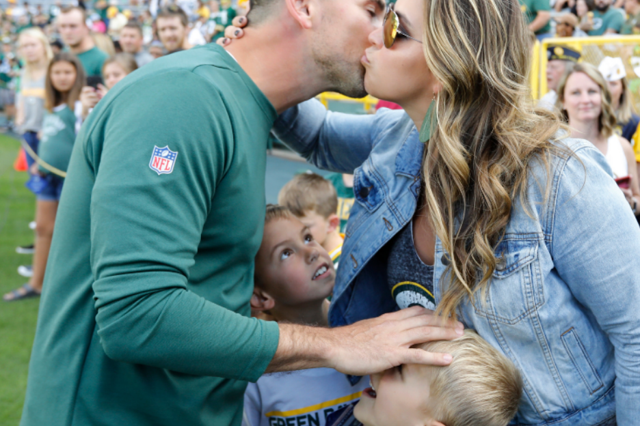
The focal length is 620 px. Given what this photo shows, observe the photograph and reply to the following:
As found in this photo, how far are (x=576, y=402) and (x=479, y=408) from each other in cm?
25

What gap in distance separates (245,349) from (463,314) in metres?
0.57

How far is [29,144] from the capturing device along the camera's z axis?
6.30 metres

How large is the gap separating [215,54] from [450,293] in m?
0.86

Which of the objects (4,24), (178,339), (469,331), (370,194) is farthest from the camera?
(4,24)

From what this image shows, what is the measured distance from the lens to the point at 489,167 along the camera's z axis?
1479 millimetres

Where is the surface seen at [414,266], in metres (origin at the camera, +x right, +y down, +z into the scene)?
(0.26, 0.15, 1.70)

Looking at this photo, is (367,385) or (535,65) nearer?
(367,385)

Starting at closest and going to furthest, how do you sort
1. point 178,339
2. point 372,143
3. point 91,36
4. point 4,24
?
point 178,339, point 372,143, point 91,36, point 4,24

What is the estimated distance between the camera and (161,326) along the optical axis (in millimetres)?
1282

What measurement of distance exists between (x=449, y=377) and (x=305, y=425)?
2.43 feet

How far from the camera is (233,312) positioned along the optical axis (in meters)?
1.44

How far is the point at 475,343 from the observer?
1.50 meters

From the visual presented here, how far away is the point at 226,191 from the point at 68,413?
64 centimetres

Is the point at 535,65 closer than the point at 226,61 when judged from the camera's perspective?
No

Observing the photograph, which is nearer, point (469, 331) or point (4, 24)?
point (469, 331)

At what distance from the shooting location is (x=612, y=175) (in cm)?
150

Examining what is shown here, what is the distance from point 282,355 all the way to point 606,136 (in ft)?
12.8

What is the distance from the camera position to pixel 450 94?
1.53 m

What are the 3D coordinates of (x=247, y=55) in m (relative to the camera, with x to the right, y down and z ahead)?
(-0.20, -0.45, 1.75)

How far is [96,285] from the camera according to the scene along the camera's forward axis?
4.28ft

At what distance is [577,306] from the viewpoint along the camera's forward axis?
4.87ft

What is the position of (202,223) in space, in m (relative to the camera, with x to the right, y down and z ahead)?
(-0.26, 0.02, 1.37)
